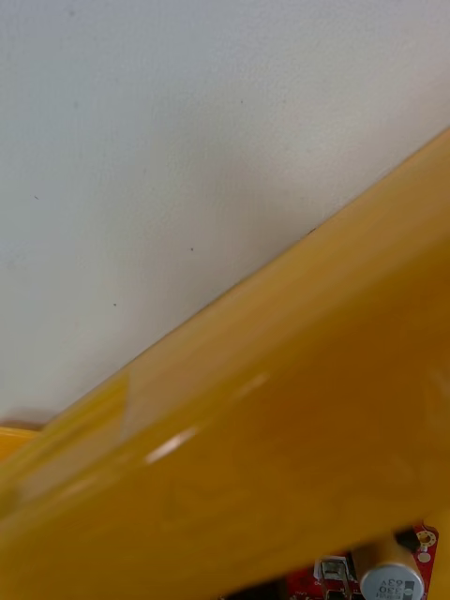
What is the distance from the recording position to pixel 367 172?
77 mm

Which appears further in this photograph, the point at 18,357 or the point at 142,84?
the point at 18,357

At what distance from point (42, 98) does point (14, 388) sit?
80mm

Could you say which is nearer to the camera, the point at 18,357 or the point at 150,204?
the point at 150,204

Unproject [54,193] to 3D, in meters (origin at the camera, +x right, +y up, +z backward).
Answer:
(-0.037, 0.022, -0.084)

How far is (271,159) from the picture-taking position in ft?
0.252

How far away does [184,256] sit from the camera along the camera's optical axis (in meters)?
0.088

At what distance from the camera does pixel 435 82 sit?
69mm

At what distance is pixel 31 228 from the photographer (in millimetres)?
87

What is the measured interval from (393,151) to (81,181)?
6.7 centimetres

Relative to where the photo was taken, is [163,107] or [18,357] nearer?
[163,107]

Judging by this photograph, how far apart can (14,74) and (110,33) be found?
0.072 feet

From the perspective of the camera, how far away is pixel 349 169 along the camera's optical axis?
0.252 feet

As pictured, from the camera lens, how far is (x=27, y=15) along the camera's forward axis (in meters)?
0.070

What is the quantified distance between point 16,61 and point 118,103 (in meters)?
0.022

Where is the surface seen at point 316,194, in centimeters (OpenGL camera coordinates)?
(2.2, 2.1, -7.9)

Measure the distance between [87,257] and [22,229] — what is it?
0.017m

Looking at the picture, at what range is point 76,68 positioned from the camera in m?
0.073

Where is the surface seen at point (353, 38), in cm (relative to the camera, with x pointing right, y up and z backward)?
(2.5, 4.6, -6.7)

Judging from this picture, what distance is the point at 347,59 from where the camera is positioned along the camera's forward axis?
0.224 ft

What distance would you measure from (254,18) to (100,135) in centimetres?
3.7
